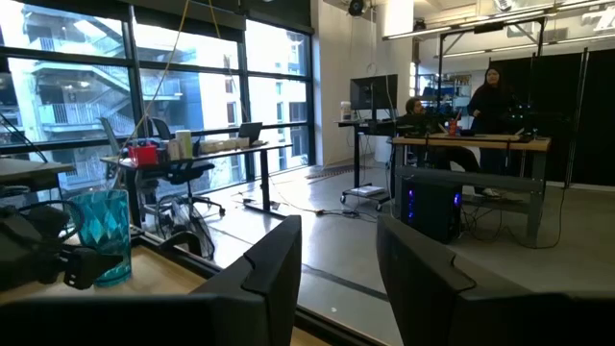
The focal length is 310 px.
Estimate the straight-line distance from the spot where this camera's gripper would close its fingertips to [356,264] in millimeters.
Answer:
2342

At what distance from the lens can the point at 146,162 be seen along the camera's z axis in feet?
7.201

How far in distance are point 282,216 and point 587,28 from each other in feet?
14.795

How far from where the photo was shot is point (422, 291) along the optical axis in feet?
0.232

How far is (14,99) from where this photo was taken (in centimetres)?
287.6

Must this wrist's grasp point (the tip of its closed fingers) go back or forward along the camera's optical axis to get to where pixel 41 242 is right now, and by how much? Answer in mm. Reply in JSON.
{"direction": "forward", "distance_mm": 317}

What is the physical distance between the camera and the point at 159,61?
3707mm

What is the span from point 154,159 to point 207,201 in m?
1.280

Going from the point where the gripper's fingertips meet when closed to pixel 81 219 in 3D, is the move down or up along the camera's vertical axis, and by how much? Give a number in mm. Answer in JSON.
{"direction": "down", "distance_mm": 52}

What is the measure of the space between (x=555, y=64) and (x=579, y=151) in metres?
1.118

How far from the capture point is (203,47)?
13.771 feet

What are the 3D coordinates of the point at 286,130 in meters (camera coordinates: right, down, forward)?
(-0.461, -0.761, 5.451)

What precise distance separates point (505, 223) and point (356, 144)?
70.17 inches

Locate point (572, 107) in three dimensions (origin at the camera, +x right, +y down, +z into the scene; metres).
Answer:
(3.211, -0.829, 3.834)

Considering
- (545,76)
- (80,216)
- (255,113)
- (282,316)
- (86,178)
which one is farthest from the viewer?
(255,113)

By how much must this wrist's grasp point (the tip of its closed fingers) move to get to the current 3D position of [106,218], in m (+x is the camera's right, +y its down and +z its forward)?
(-0.343, 0.053, 0.388)

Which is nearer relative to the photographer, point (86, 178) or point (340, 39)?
point (86, 178)

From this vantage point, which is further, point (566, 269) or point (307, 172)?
point (307, 172)

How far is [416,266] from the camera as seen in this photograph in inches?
2.86

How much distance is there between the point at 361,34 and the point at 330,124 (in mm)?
1803

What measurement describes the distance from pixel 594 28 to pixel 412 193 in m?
3.465

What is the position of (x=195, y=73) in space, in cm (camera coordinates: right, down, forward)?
(-158.0, -134.6, 416.9)

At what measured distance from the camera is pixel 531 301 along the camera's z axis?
0.133 ft

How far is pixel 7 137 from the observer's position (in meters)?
2.676

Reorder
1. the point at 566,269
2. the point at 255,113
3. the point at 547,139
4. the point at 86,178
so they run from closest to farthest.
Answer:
the point at 566,269 < the point at 547,139 < the point at 86,178 < the point at 255,113

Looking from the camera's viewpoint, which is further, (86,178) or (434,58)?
(434,58)

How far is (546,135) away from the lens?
9.472 feet
